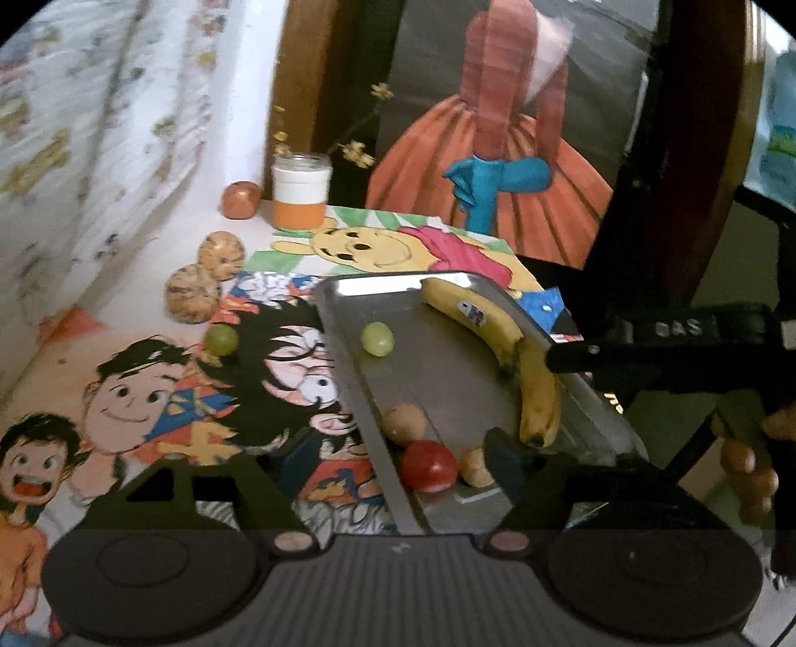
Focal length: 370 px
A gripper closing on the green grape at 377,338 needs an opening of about 2.6 cm.
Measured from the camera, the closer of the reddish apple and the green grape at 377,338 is the reddish apple.
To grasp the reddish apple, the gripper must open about 3.1 cm.
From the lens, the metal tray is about 30.1 cm away.
